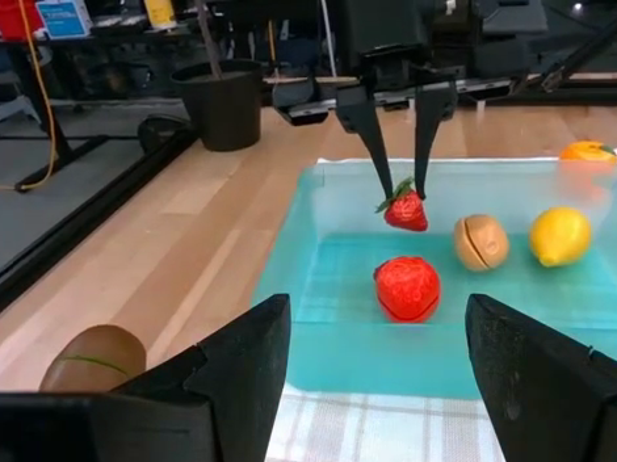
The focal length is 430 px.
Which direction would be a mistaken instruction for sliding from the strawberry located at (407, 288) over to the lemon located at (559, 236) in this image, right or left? left
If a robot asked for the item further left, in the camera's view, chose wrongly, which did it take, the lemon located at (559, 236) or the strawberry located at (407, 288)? the lemon
